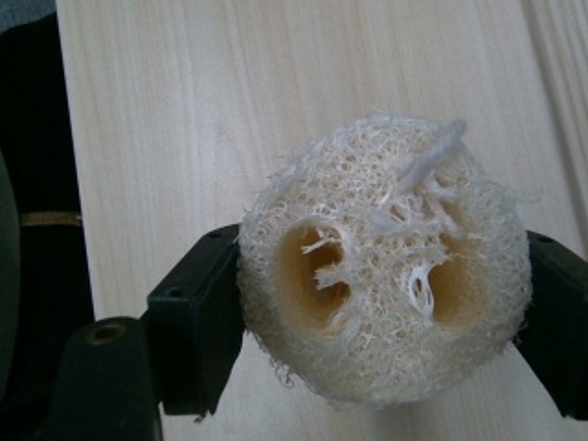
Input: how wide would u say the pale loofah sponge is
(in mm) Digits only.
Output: 53
